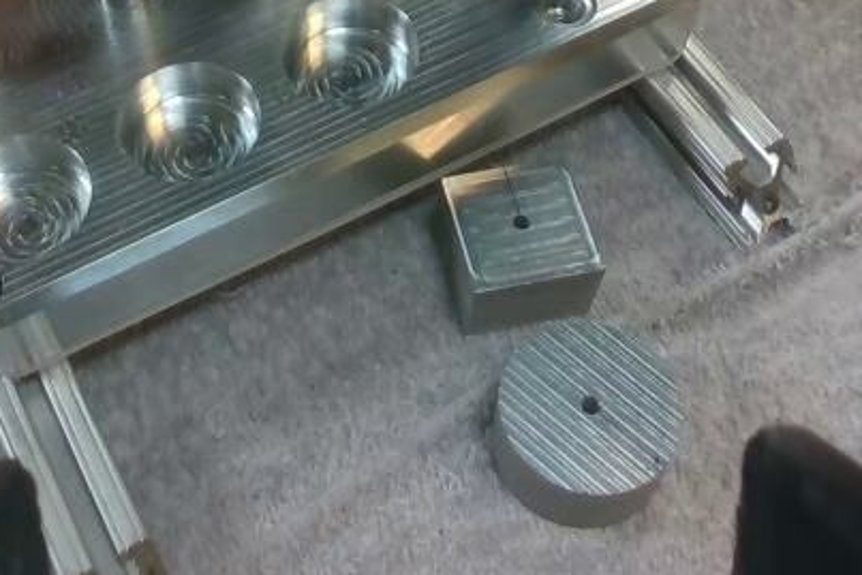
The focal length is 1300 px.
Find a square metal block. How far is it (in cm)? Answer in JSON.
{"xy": [518, 244], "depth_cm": 37.8}
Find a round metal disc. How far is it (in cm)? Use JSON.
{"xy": [587, 417], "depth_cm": 34.9}
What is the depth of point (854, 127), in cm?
43.4
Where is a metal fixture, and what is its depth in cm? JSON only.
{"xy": [253, 28], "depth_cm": 38.8}
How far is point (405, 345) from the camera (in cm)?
39.2
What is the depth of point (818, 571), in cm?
8.7
